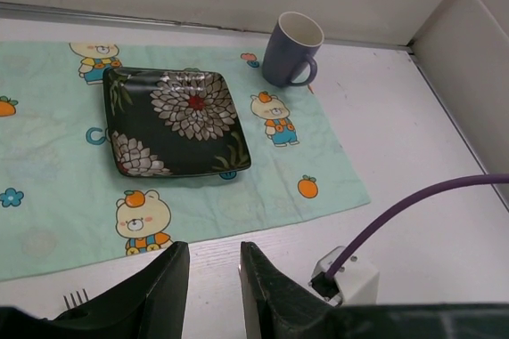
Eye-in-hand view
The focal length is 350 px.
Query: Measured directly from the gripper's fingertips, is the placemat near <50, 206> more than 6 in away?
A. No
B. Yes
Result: B. Yes
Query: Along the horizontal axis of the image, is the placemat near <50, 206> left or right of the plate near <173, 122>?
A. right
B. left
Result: B. left
